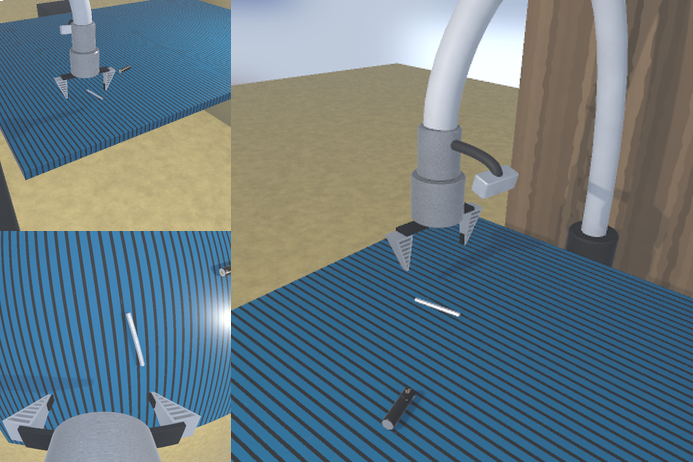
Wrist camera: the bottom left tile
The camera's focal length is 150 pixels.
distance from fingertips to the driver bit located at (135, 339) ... 8.1 centimetres.
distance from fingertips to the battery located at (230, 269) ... 25.4 centimetres.
